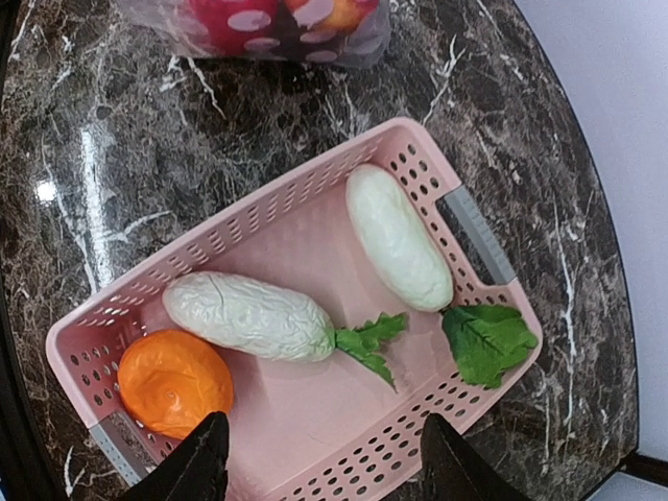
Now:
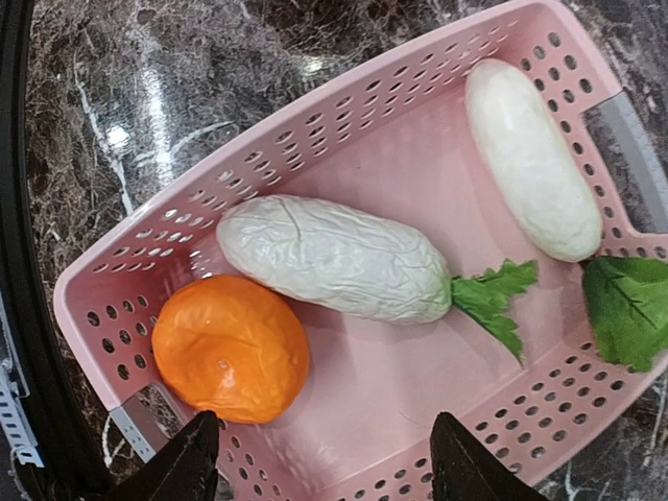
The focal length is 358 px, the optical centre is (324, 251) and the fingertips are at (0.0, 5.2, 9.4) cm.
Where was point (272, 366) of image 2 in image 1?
[207, 392]
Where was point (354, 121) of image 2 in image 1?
[261, 218]
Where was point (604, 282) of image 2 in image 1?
[460, 324]
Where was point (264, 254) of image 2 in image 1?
[198, 314]
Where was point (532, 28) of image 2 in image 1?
[396, 141]
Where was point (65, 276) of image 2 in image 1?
[56, 327]
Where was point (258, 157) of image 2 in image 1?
[195, 247]
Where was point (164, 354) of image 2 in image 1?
[128, 386]
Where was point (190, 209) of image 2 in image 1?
[146, 281]
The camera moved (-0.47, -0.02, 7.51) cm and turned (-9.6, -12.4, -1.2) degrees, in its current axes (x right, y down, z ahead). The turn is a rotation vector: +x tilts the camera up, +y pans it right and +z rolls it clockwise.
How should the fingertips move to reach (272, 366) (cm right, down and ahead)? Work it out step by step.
In image 1: (207, 392)
Lens distortion: too large to triangulate
Estimated depth ≈ 15.7 cm
Right of the camera ≈ -2.4 cm
Down from the camera ≈ 5.3 cm
From the fingertips = (right, down, depth) - fingertips = (-2.4, 5.3, 15.7) - (0.0, 5.2, 9.4) = (-2.4, 0.1, 6.3) cm
Between the fingers? no
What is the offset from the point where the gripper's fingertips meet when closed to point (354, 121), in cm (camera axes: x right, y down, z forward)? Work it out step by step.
In image 1: (261, 218)
Lens distortion: too large to triangulate
Estimated depth ≈ 17.2 cm
Right of the camera ≈ 1.5 cm
Down from the camera ≈ -6.5 cm
From the fingertips = (right, down, depth) - fingertips = (1.5, -6.5, 17.2) - (0.0, 5.2, 9.4) = (1.5, -11.7, 7.8) cm
Between the fingers? no
